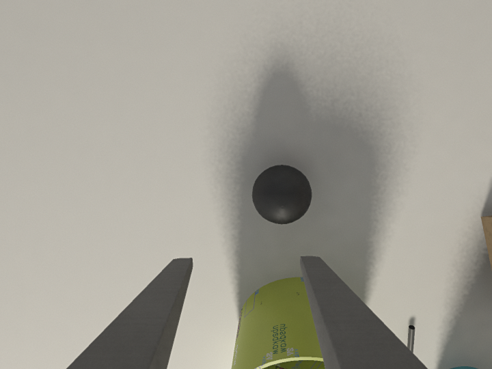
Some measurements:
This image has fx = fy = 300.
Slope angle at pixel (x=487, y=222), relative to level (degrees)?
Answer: 90 deg
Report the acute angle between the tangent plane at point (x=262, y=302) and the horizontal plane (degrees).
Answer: 89 deg
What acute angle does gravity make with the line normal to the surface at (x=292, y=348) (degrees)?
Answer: 90 deg
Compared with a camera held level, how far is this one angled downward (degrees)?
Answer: 68 deg
